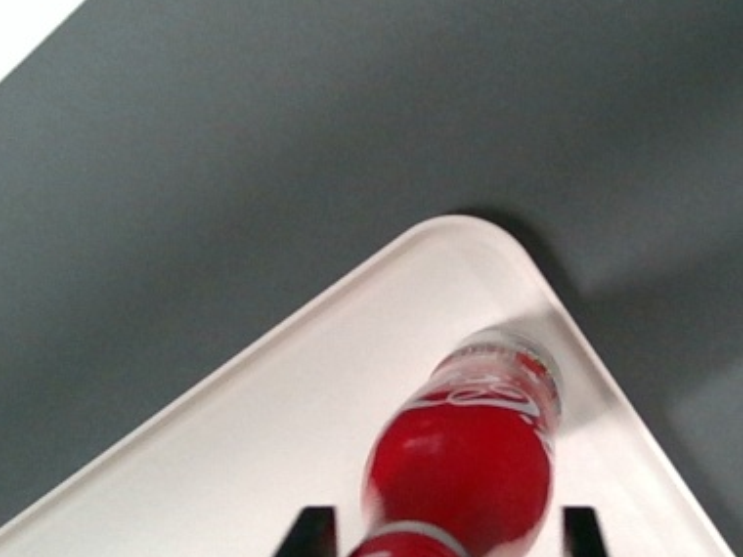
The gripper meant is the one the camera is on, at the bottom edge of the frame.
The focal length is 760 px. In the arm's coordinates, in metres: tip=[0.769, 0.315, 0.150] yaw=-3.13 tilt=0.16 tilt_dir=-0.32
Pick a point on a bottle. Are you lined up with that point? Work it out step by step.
Bottle: pixel (458, 475)
Going straight down, the gripper lands at: (438, 545)
Gap right in the picture ≈ 0.002 m
Gap up in the picture ≈ 0.011 m
Picture right, in the arm's axes = (cos(yaw), sin(yaw)) = (cos(-3.13), sin(-3.13)) = (-1.000, -0.012)
Picture up, in the arm's axes = (-sin(yaw), cos(yaw)) = (0.012, -1.000)
Move = gap right × picture right + gap up × picture up = 0.002 × (-1.000, -0.012) + 0.011 × (0.012, -1.000) = (-0.002, -0.011) m
Goal = tip + move = (0.769, 0.315) + (-0.002, -0.011) = (0.767, 0.304) m
Length of the move = √((-0.002)² + (-0.011)²) = 0.011 m
Lined up (within 0.02 m)? 0.011 < 0.02, so yes
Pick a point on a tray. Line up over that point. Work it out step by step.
Tray: pixel (184, 509)
Going straight down, the gripper lands at: (438, 545)
Gap right in the picture ≈ -0.150 m
Gap up in the picture ≈ -0.056 m, after correcting for the viewing angle (in raw pixels, the point is above the landing spot)
Picture right, in the arm's axes = (cos(yaw), sin(yaw)) = (cos(-3.13), sin(-3.13)) = (-1.000, -0.012)
Picture up, in the arm's axes = (-sin(yaw), cos(yaw)) = (0.012, -1.000)
Move = gap right × picture right + gap up × picture up = -0.150 × (-1.000, -0.012) + (-0.056) × (0.012, -1.000) = (0.149, 0.058) m
Goal = tip + move = (0.769, 0.315) + (0.149, 0.058) = (0.918, 0.373) m
Length of the move = √(0.149² + 0.058²) = 0.160 m
Lined up to begin with (within 0.02 m)? 0.160 ≥ 0.02, so no
